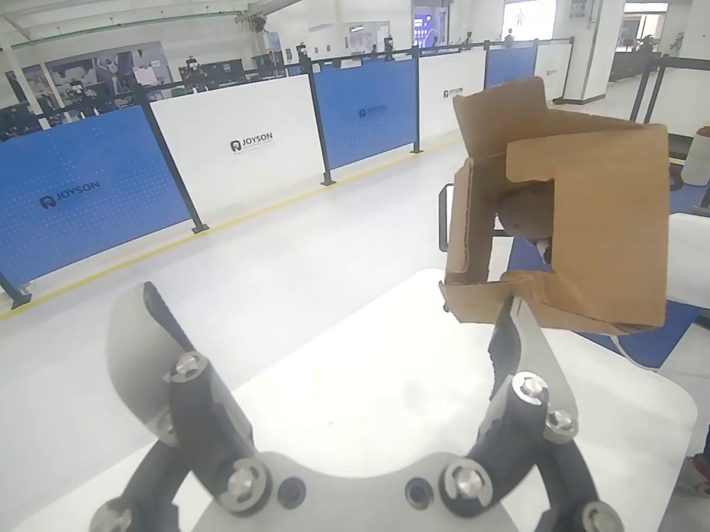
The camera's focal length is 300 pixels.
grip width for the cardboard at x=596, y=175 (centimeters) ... 8.5
